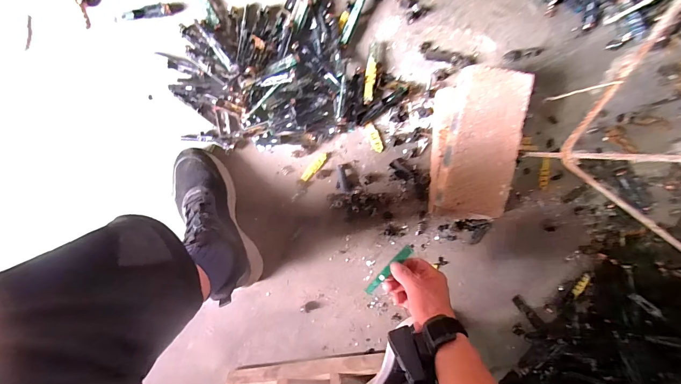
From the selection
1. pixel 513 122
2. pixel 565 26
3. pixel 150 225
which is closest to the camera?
pixel 150 225

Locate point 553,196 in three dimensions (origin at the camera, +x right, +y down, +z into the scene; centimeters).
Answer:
(39.5, 0.8, 59.6)

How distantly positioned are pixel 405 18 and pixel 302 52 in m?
0.188

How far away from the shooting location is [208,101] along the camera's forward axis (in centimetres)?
55.8

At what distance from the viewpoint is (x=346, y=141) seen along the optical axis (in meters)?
0.581

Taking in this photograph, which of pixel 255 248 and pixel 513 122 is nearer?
pixel 513 122

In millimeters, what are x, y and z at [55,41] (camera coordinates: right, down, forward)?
(-473, -249, 534)

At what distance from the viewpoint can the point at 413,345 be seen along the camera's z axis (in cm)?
41.9

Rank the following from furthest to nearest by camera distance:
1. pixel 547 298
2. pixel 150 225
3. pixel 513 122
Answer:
pixel 547 298 → pixel 513 122 → pixel 150 225

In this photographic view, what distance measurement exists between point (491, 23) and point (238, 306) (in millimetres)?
683

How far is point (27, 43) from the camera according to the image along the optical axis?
531 mm

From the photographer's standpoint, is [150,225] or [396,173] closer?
[150,225]

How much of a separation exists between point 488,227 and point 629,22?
1.344ft

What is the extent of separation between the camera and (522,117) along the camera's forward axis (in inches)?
19.44

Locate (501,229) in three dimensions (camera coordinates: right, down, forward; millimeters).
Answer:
(300, 70, 600)

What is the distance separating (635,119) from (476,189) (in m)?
0.338

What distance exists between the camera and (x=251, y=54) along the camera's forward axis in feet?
1.725

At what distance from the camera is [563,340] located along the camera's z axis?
600 mm

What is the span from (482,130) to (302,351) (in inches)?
20.27

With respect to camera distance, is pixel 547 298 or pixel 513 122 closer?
pixel 513 122

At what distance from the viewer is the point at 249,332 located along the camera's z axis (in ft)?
2.019

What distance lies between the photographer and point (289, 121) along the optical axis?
21.50 inches

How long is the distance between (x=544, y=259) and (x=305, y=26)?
1.996 ft
